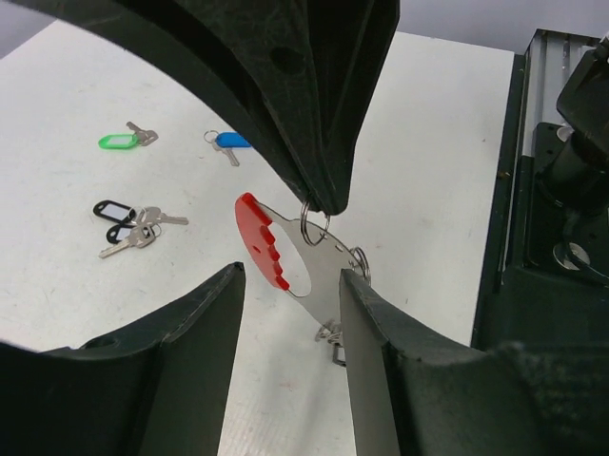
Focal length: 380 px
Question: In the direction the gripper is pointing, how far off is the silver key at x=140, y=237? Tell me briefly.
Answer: Approx. 143 mm.

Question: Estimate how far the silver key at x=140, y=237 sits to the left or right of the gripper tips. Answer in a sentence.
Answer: It's 156 mm left.

